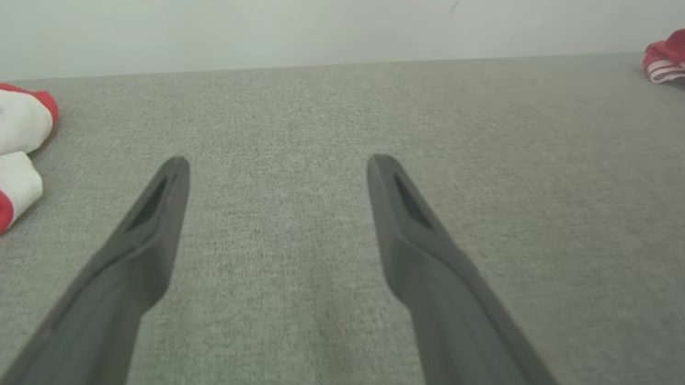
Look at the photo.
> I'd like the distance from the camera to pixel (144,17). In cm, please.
Close to 42.5 cm.
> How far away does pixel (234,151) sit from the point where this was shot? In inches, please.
It's roughly 8.7 in from the lens.
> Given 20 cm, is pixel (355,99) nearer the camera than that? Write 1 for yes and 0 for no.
0
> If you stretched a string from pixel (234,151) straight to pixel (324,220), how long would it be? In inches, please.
2.6 in or so.
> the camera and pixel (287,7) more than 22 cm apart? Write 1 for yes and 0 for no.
1
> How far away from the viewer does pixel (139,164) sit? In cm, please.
About 20.7 cm.
